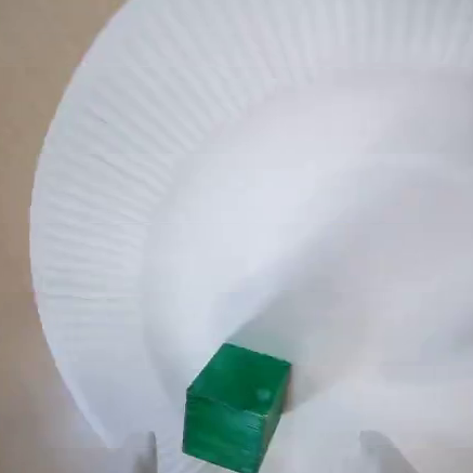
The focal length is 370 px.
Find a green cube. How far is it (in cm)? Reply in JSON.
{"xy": [235, 409], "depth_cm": 9.3}
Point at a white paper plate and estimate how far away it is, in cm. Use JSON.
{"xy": [92, 268], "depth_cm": 10.9}
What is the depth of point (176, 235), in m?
0.105
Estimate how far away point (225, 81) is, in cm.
8.7
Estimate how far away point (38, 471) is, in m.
0.173
